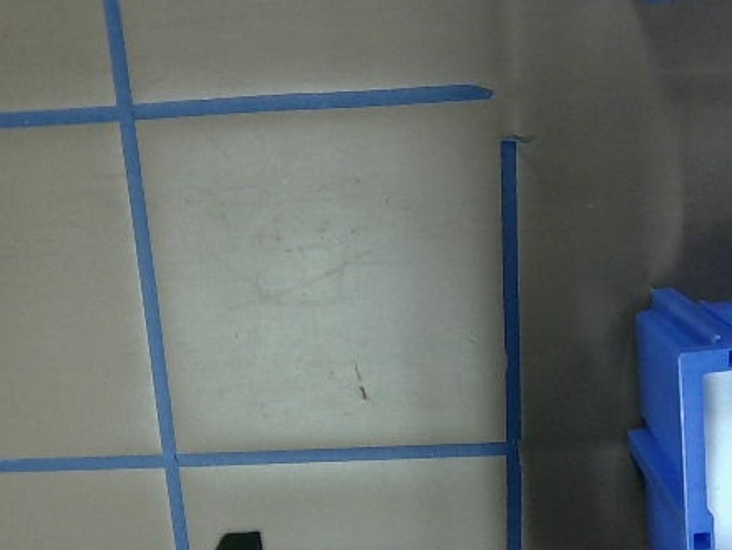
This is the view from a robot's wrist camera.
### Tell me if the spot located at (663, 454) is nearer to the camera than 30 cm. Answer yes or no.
No

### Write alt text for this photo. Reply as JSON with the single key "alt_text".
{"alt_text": "A scuffed, flat surface marked into sections with strips of tape, with part of a plastic object at the right edge."}

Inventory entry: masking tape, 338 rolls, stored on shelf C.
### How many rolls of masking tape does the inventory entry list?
338 rolls

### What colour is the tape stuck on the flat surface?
The tape is blue.

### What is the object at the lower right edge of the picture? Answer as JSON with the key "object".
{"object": "a blue plastic object, perhaps a bin or container, only partly in view"}

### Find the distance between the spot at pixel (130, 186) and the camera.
About 51.0 cm

